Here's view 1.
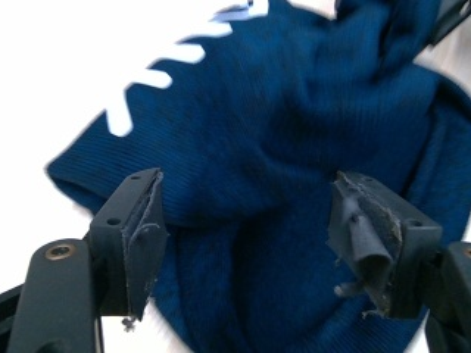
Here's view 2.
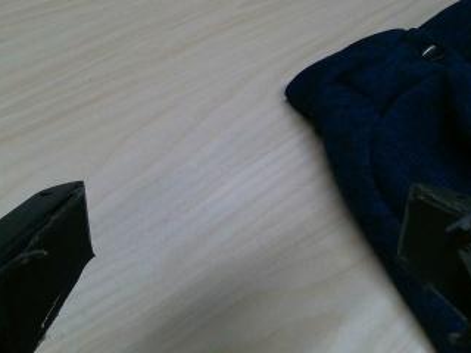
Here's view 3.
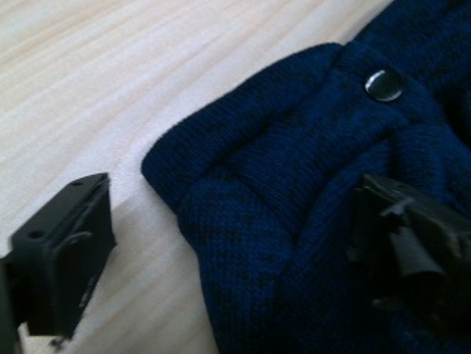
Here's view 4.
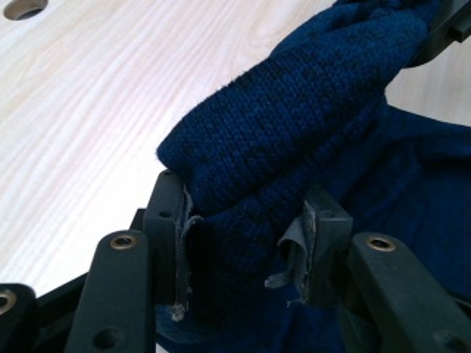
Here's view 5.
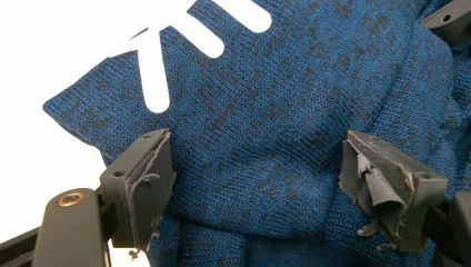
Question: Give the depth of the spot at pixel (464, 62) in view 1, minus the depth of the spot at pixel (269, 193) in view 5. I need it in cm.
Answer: 16.5 cm.

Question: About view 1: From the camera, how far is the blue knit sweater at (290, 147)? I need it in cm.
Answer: 16.8 cm.

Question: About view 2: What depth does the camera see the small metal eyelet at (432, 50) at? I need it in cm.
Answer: 18.8 cm.

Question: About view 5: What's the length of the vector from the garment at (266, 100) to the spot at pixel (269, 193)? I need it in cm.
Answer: 4.4 cm.

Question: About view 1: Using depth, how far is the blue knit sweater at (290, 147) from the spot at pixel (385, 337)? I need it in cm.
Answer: 9.6 cm.

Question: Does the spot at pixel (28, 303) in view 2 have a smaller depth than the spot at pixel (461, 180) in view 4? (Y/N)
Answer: Y.

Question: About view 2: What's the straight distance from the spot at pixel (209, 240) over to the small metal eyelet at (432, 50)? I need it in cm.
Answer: 16.4 cm.

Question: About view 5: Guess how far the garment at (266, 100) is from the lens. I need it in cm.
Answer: 11.5 cm.

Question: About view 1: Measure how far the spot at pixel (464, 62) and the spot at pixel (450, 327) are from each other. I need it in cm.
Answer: 26.5 cm.

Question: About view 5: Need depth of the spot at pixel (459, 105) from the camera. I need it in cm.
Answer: 11.9 cm.

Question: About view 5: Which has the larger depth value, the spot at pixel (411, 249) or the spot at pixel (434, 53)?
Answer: The spot at pixel (434, 53).

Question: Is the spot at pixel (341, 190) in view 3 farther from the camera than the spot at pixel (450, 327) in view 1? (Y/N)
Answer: Y.

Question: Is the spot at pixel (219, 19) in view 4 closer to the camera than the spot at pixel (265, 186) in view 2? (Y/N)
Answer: N.

